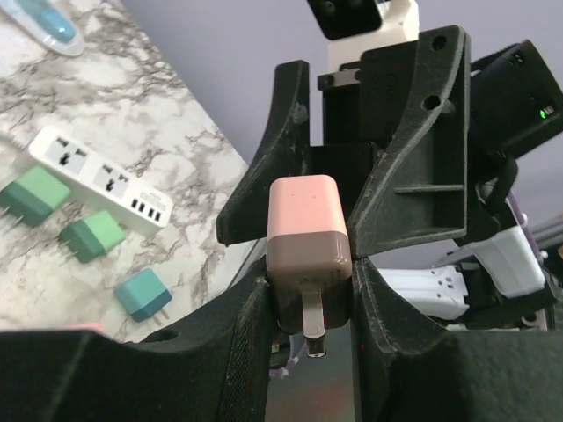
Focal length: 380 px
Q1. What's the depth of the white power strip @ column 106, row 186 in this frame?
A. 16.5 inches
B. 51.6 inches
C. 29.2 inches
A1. A

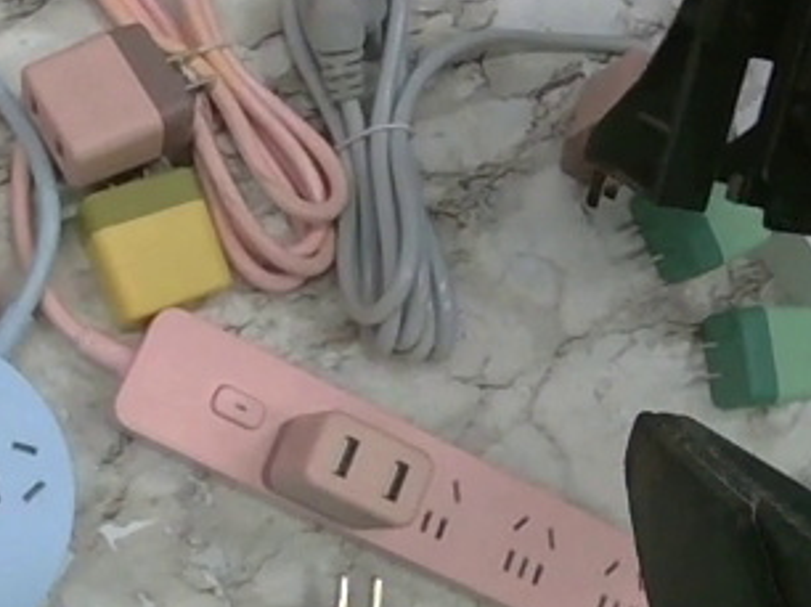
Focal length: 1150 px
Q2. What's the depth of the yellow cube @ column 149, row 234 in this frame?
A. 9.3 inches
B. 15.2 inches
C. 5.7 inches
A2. B

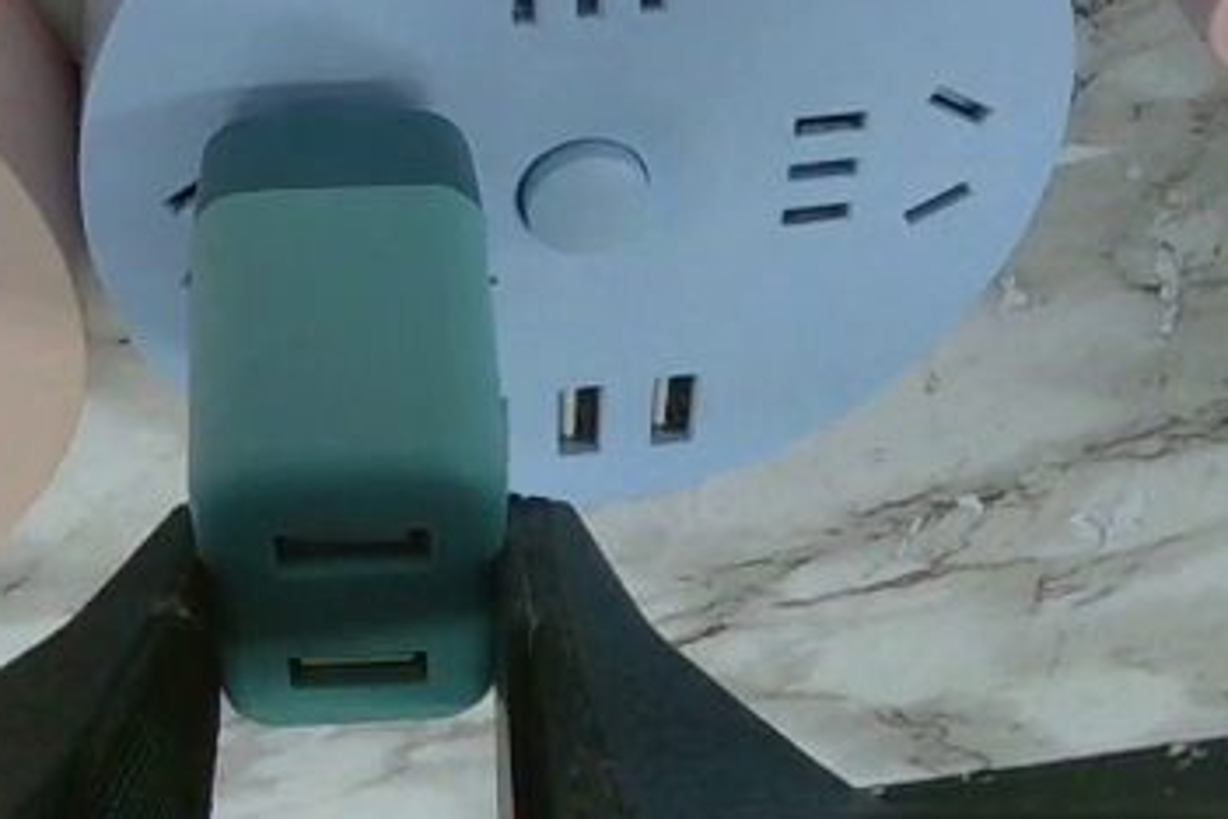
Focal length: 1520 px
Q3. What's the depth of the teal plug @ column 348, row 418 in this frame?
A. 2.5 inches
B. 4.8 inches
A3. B

